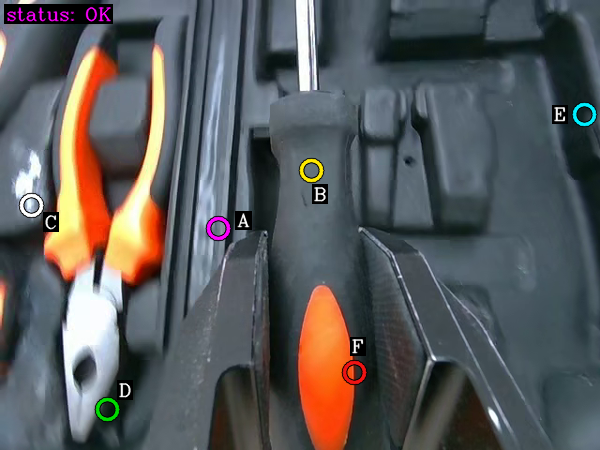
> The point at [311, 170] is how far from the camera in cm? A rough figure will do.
9 cm
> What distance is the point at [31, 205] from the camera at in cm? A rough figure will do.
14 cm
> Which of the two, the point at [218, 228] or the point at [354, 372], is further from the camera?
the point at [218, 228]
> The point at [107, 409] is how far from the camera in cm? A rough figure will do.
13 cm
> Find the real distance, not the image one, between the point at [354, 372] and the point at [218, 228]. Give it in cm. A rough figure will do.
7 cm
